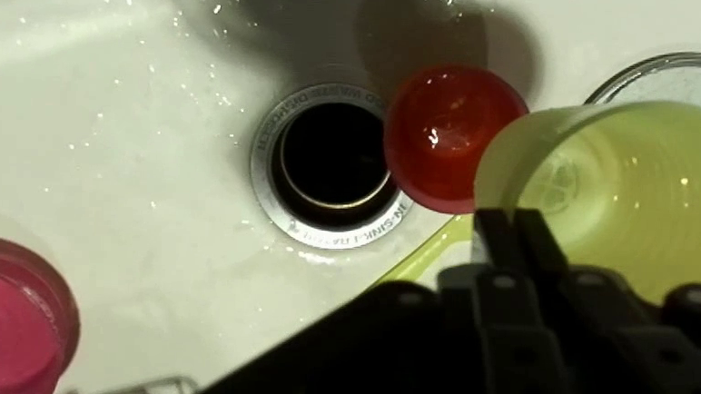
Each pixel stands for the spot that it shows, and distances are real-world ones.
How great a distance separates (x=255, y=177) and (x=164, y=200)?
61 millimetres

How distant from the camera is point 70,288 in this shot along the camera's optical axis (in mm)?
458

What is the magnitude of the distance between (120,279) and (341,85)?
0.651 ft

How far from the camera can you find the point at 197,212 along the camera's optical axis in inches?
17.66

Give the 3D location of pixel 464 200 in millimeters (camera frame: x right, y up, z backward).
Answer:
(59, -2, -341)

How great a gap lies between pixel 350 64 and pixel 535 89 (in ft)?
0.394

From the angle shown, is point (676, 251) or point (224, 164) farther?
point (224, 164)

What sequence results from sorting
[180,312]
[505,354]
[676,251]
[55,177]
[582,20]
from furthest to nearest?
[180,312]
[55,177]
[582,20]
[676,251]
[505,354]

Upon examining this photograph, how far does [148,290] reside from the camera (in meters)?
0.461

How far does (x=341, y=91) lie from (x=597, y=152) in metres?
0.223

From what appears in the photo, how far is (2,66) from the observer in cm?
41.6

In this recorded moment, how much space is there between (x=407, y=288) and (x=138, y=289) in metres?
0.375

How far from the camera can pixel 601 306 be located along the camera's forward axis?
117 mm

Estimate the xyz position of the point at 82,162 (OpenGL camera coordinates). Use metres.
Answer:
(-0.171, 0.023, -0.435)

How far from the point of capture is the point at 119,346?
1.545ft

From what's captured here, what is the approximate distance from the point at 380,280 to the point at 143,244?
161 mm

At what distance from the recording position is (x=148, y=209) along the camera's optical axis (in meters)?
0.446

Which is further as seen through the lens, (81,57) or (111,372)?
(111,372)

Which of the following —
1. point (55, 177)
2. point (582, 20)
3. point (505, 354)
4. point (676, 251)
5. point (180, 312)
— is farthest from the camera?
point (180, 312)

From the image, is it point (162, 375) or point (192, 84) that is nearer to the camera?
point (192, 84)

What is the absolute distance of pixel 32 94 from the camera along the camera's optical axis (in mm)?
422

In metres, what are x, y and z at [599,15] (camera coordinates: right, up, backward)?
(0.157, 0.114, -0.409)

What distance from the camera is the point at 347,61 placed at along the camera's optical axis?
422 millimetres
